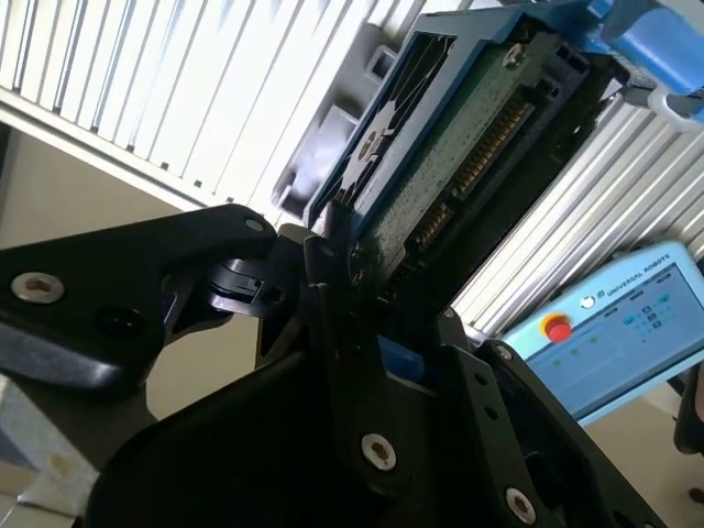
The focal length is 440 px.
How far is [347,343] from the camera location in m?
0.087

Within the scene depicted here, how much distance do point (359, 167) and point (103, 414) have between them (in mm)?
132

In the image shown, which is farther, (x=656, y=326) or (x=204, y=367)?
(x=204, y=367)

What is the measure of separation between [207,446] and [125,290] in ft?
0.101

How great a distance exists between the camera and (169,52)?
1.437ft

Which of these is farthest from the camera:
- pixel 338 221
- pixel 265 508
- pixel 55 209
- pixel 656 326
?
pixel 55 209

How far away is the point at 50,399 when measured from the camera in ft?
0.202

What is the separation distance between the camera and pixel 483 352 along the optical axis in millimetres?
120

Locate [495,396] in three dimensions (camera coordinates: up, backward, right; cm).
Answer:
(-2.9, -9.4, 3.1)

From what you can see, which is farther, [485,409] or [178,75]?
[178,75]

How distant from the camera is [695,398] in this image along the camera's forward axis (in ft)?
2.426

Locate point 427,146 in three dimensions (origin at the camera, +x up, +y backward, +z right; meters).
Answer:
(0.033, -0.124, 0.022)

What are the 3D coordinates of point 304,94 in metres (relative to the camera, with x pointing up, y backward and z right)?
(0.176, -0.455, -0.048)

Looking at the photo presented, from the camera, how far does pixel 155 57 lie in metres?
0.440

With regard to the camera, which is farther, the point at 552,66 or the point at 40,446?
the point at 552,66

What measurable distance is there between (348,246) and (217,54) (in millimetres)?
390

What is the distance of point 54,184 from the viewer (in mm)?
1363

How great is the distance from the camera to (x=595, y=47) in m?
0.092

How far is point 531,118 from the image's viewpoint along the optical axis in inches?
3.85

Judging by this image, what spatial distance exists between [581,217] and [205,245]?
0.519m

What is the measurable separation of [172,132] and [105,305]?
0.462 meters

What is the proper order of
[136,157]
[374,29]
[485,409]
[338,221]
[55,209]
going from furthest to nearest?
[55,209]
[136,157]
[374,29]
[338,221]
[485,409]

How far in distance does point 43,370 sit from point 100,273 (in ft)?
0.063
